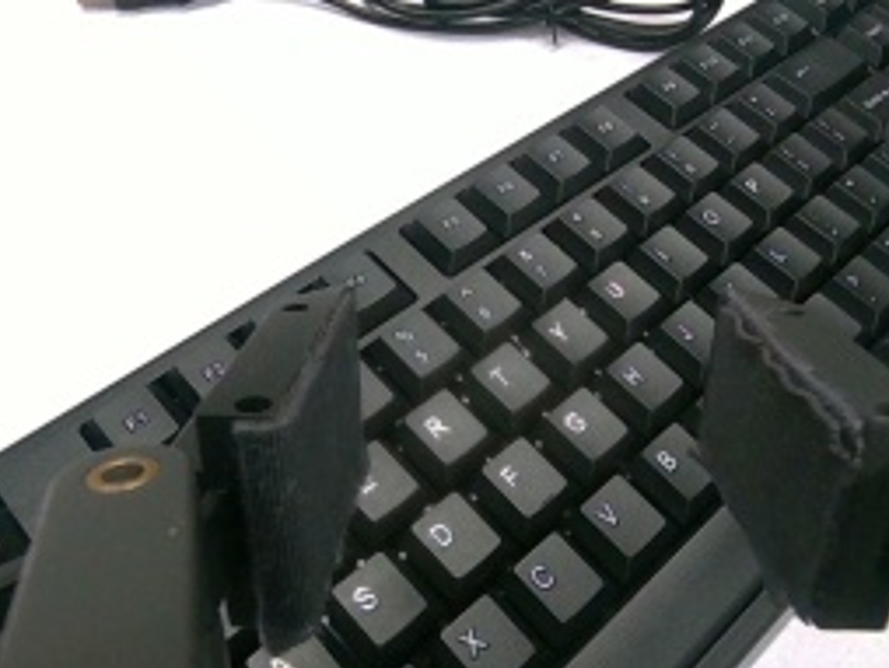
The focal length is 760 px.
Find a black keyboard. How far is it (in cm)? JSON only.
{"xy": [876, 159], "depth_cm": 21.3}
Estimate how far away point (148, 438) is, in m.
0.150
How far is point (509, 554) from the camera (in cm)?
15.0
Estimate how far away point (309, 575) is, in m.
0.088
